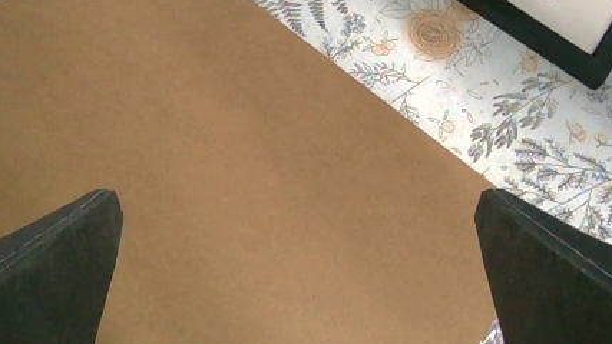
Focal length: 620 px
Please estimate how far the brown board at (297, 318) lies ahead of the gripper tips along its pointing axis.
about 0.068 m
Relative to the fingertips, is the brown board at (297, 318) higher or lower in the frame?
lower
